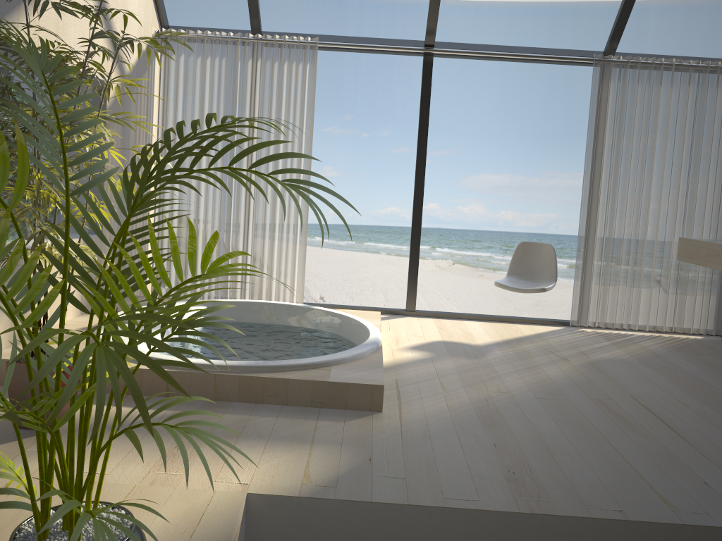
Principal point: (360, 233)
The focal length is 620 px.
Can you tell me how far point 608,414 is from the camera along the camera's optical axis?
296 cm

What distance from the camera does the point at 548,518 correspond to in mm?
1982

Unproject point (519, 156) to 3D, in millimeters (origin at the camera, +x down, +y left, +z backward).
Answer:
(-1826, -3765, -14778)

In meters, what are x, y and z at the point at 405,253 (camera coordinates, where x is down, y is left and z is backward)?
(0.51, -1.09, -15.26)

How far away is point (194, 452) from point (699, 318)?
13.4 feet

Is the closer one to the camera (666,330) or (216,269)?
(216,269)

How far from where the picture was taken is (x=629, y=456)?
8.14ft

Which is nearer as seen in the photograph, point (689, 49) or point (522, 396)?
point (522, 396)

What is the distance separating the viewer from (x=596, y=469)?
7.69 ft

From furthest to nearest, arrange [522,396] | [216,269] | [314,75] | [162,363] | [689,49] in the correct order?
1. [689,49]
2. [314,75]
3. [522,396]
4. [162,363]
5. [216,269]

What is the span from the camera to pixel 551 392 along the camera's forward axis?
325 centimetres

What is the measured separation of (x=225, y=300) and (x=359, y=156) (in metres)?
11.0

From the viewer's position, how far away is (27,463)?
127 centimetres

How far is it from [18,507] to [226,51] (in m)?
4.04

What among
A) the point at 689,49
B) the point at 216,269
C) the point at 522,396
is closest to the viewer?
the point at 216,269

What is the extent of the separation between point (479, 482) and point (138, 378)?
1564mm

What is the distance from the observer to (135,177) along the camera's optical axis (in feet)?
4.24

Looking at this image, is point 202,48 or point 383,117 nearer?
point 202,48

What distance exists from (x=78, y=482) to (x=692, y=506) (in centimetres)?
193

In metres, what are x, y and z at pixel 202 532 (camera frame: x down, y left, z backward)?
(0.85, 0.45, -1.77)

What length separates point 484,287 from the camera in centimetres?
1512

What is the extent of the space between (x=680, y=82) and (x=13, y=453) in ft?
15.7

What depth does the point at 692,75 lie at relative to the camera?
470cm
